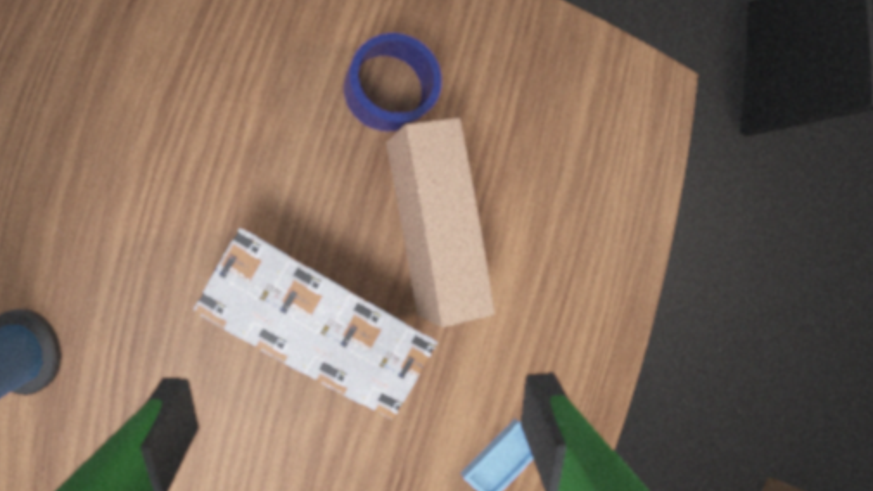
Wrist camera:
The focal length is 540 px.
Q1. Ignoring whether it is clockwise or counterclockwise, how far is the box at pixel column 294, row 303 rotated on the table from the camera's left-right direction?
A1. Around 31°

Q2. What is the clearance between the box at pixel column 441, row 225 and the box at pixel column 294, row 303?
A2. Around 1.4 centimeters

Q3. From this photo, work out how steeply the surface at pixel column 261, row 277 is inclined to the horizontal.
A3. Around 0°

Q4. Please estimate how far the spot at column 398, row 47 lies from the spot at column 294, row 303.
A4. Around 27.6 centimeters

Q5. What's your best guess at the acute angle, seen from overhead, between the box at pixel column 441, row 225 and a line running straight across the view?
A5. Around 79°

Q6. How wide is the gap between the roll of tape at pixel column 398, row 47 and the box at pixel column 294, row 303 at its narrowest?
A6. Around 15.5 centimeters

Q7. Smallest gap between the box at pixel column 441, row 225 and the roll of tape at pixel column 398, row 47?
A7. Around 1.0 centimeters

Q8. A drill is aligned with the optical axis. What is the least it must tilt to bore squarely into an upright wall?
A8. Around 73°

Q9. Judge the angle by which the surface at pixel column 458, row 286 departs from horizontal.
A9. Around 0°

